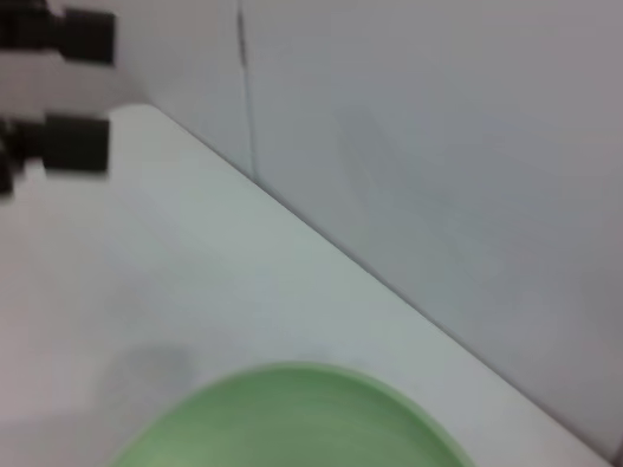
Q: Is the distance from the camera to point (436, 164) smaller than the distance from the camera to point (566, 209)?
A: Nope
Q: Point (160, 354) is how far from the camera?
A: 52.1 centimetres
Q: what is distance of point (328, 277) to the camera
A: 58.2 centimetres
